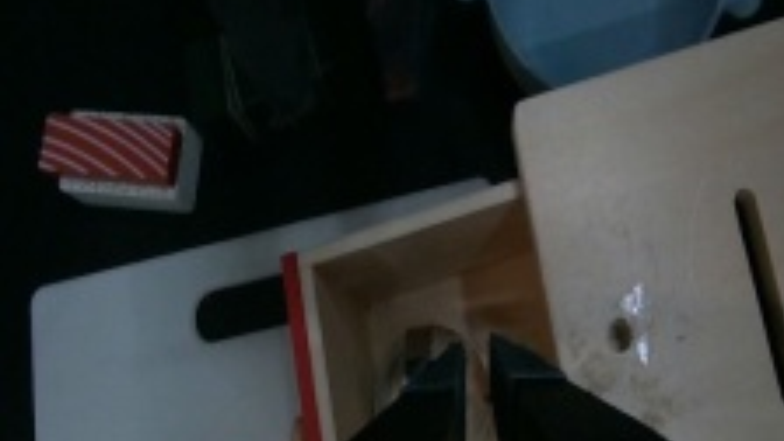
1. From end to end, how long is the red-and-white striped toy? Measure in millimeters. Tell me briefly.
Looks like 83mm.
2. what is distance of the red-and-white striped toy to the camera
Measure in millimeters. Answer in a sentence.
It's roughly 293mm from the lens.
